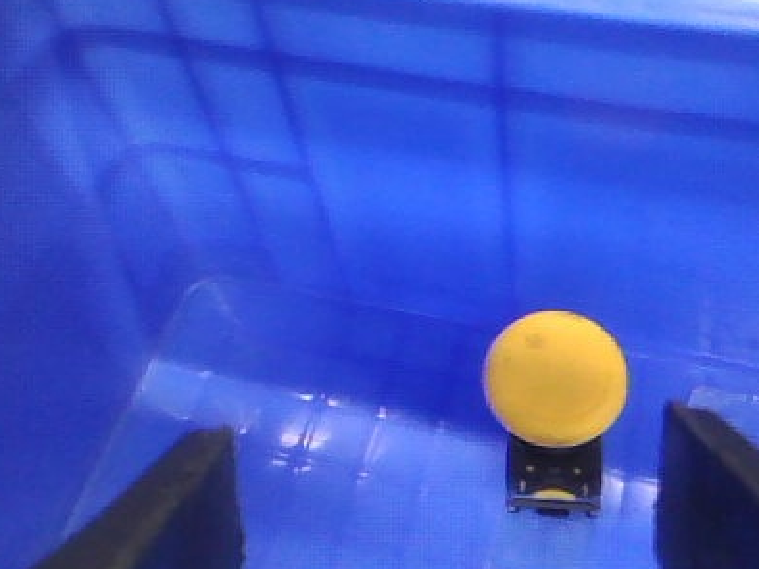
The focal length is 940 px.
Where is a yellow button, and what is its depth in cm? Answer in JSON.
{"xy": [556, 368], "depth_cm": 25.4}
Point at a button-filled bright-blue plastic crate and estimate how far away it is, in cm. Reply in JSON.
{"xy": [162, 175], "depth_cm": 32.2}
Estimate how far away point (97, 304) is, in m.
0.318
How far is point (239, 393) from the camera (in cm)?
34.3
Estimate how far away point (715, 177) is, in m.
0.249
